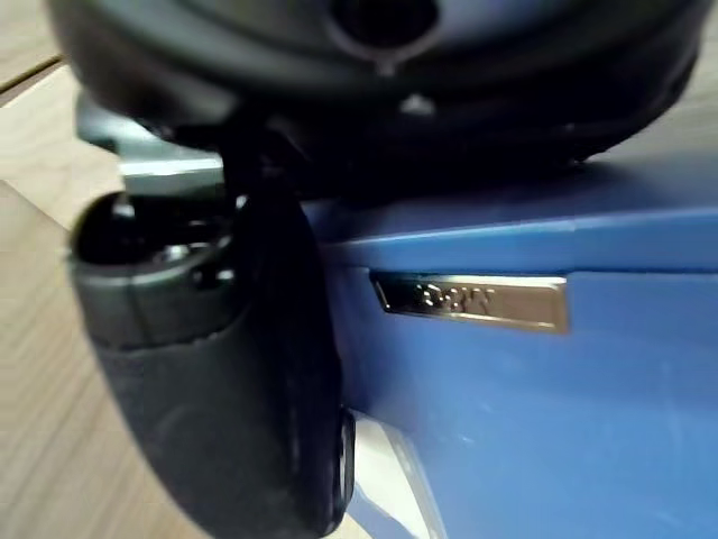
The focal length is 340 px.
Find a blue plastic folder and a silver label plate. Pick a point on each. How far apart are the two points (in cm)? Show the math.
Blue plastic folder: pixel (504, 427), depth: about 8.2 cm
Silver label plate: pixel (471, 301), depth: about 6.6 cm
Difference across the image: about 3.4 cm
Depth difference = 8.2 - 6.6 = 1.6 cm
Total distance = sqrt(difference across the image^2 + depth difference^2) = sqrt(3.4^2 + 1.6^2) = 3.8 cm
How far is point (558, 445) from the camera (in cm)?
7.8
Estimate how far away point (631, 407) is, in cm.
6.5
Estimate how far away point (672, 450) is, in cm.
6.5
